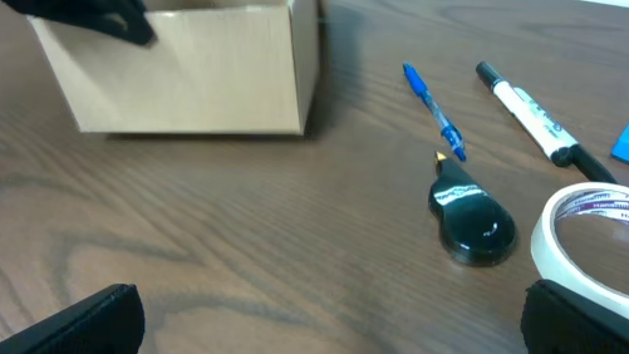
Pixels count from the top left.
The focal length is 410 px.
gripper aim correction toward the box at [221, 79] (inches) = left: 3.2, up: 0.1
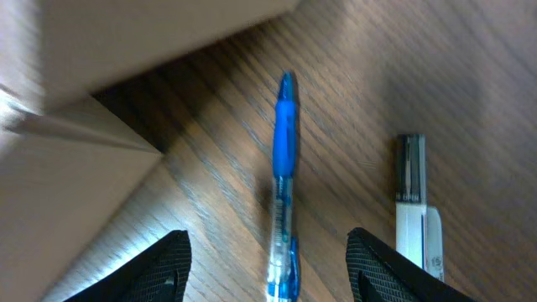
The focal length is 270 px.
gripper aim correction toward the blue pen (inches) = right: 0.4, down: 1.8
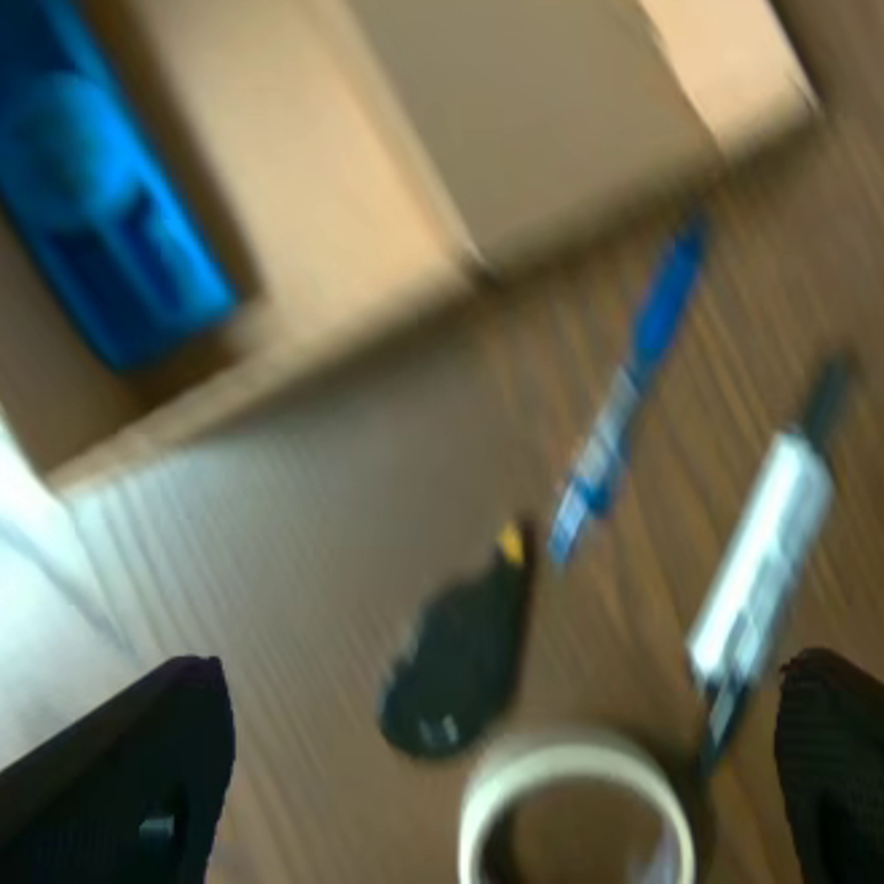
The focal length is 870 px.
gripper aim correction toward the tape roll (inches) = right: 0.6, down: 7.6
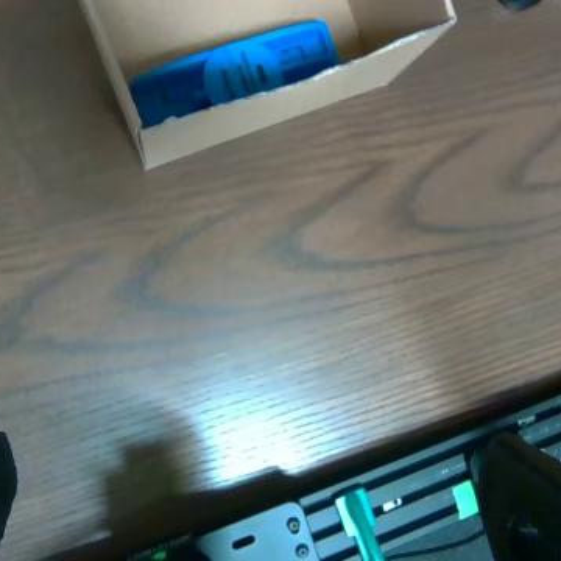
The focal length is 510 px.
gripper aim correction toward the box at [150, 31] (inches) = left: 2.5, up: 2.9
